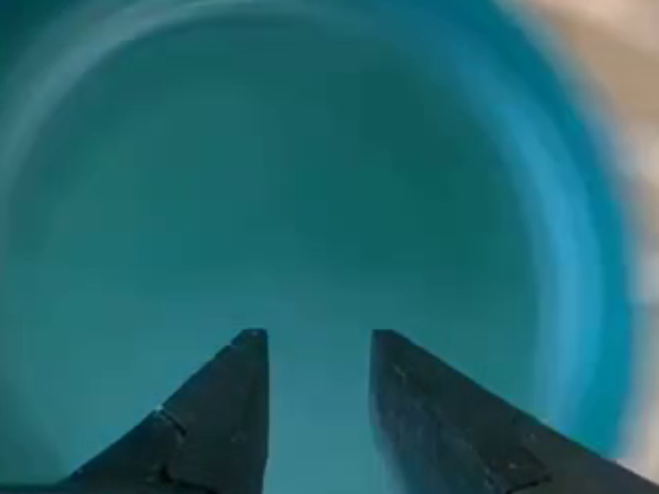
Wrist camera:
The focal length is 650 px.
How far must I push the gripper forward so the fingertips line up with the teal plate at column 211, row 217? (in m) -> Roughly 0.092 m.
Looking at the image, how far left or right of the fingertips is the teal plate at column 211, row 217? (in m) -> That's 0.027 m to the left.
